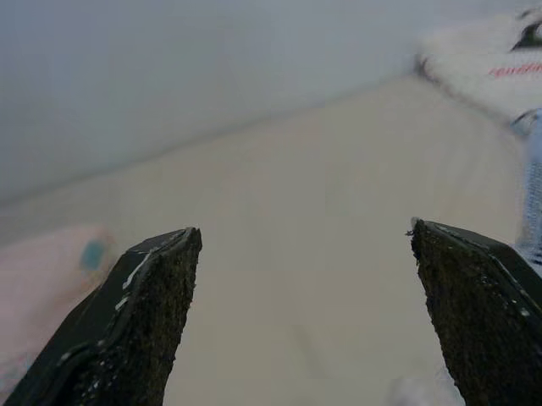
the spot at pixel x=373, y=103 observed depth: 83.1 cm
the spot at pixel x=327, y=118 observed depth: 82.4 cm
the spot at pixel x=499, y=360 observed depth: 6.5 cm
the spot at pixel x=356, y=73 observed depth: 88.0 cm
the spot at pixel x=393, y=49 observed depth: 86.9 cm
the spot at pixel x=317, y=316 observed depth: 42.5 cm
